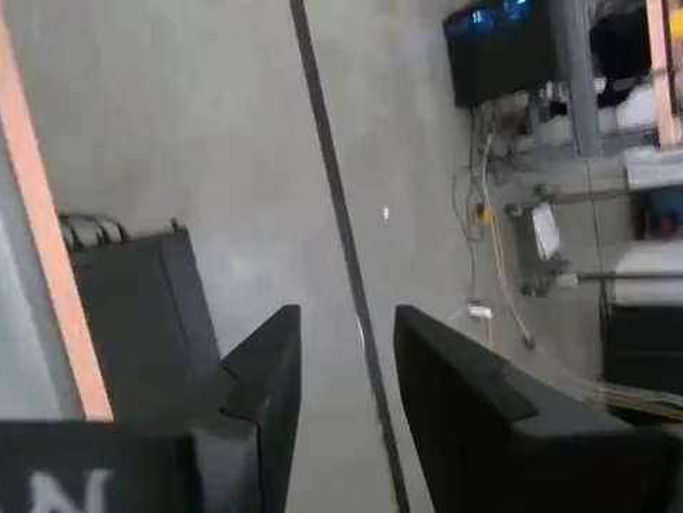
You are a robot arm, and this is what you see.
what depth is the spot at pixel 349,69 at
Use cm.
Estimated at 169.6cm.
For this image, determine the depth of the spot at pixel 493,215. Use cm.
It's 261.8cm away.
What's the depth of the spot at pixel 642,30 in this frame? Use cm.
Close to 239.3cm.
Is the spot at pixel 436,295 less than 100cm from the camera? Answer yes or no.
no
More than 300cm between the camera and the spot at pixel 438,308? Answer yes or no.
no
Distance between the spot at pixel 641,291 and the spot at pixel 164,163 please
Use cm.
It's about 381.8cm.
